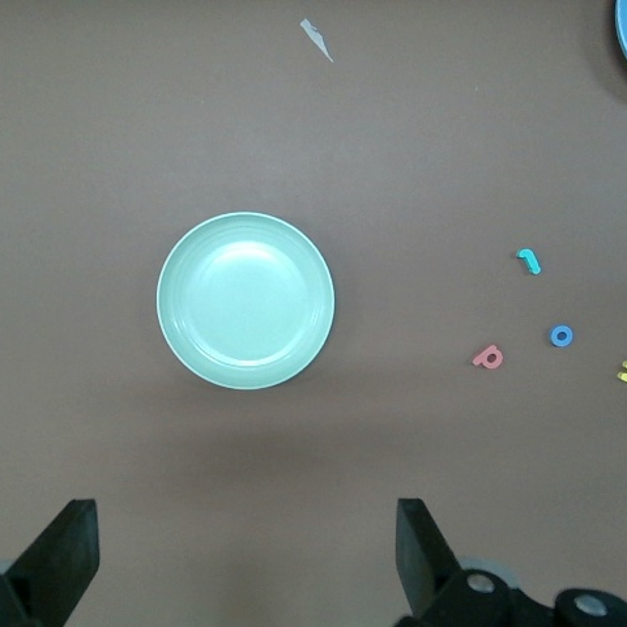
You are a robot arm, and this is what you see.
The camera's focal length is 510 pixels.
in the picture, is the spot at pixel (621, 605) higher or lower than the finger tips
Lower.

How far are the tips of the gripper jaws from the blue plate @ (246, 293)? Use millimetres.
About 429 mm.

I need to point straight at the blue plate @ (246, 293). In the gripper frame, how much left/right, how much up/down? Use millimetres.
30 mm to the left, then 55 mm up.

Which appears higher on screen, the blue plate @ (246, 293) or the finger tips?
The blue plate @ (246, 293).

